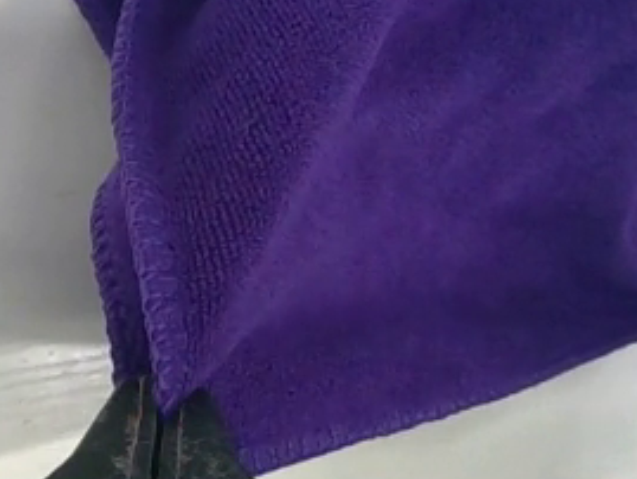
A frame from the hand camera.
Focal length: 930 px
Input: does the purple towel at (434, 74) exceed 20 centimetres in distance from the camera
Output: Yes
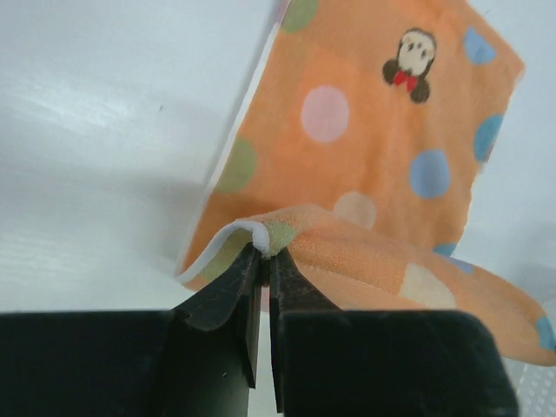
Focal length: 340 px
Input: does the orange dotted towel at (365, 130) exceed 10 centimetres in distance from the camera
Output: Yes
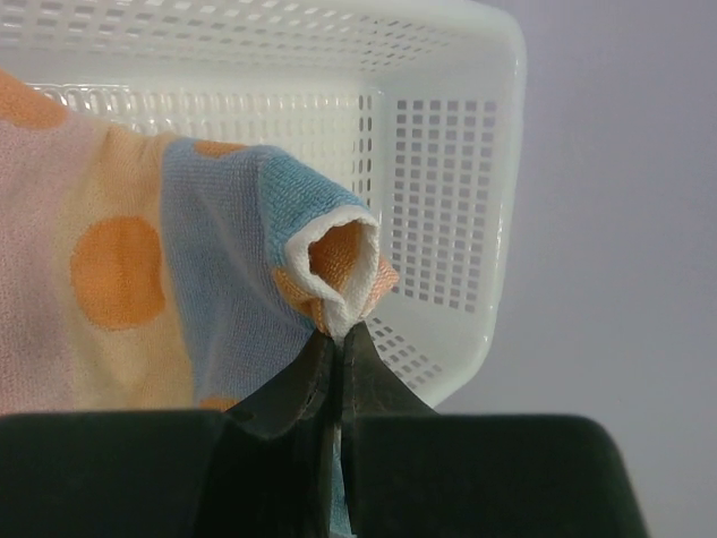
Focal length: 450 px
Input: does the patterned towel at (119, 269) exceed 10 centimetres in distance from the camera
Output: Yes
